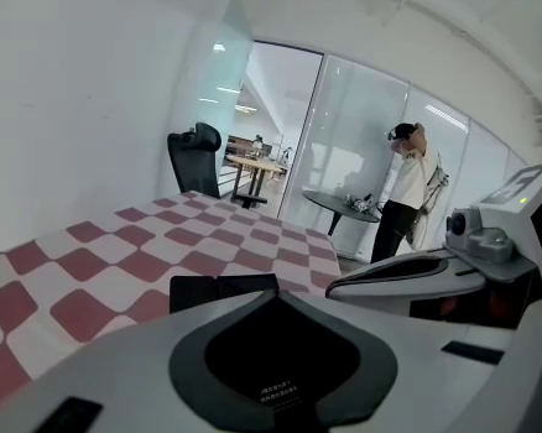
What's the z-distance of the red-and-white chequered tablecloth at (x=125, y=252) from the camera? 30.8 cm
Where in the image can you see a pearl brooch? Not in view
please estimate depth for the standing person 128.2 cm
